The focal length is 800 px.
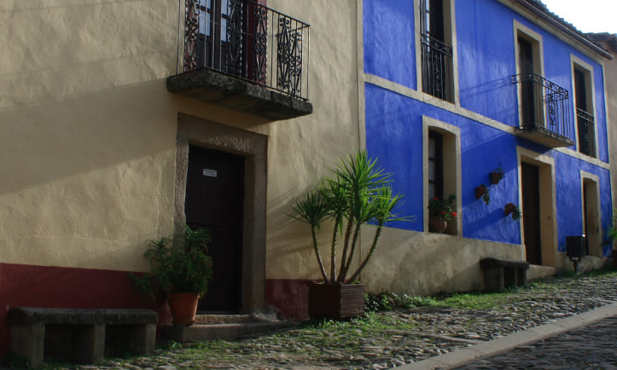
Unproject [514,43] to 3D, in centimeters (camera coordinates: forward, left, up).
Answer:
(1584, -409, 283)

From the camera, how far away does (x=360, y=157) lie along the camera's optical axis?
1021cm

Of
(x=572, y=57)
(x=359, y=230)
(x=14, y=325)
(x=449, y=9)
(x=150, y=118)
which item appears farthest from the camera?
(x=572, y=57)

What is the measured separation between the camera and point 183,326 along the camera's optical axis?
8.47 meters

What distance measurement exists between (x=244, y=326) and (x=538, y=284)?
7.03m

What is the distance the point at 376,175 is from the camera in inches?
410

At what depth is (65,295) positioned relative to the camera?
7894 millimetres

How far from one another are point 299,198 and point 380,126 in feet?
7.00

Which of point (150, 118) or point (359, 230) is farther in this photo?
point (359, 230)

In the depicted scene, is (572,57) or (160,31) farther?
(572,57)

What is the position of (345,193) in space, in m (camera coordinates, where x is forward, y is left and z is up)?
(10.27, -0.47, -0.11)

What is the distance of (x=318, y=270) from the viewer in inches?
420

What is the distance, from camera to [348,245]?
10927 mm

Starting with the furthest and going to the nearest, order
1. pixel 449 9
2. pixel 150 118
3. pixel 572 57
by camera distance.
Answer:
pixel 572 57, pixel 449 9, pixel 150 118

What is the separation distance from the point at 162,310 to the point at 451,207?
19.7 ft

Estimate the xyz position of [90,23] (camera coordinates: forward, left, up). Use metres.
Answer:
(8.48, 2.33, 1.73)

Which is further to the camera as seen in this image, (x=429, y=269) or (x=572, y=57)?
(x=572, y=57)

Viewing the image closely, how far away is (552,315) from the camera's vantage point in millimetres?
9860

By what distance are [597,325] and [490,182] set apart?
5.74 m

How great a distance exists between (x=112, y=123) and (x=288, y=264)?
3.03 meters

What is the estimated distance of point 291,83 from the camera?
10381 mm

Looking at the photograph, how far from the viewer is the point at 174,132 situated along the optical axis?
9.15 meters

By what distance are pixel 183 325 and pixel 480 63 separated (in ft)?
27.9
